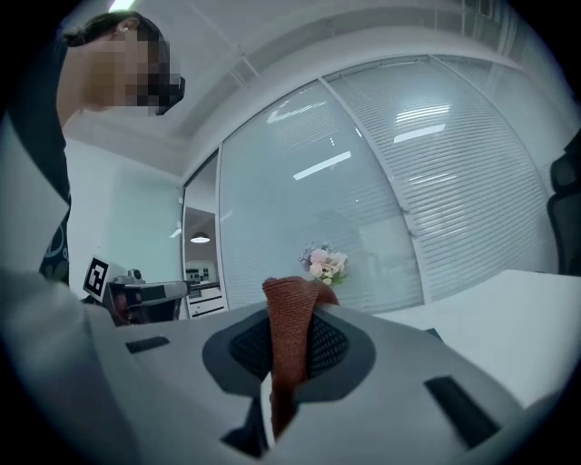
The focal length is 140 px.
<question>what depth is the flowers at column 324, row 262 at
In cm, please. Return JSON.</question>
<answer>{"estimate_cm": 42.9}</answer>
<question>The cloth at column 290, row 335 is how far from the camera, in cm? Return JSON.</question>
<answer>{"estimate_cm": 7.3}</answer>
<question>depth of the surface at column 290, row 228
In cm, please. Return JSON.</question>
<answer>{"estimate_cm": 69.2}</answer>
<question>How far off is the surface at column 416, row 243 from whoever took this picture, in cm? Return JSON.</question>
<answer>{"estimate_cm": 41.1}</answer>
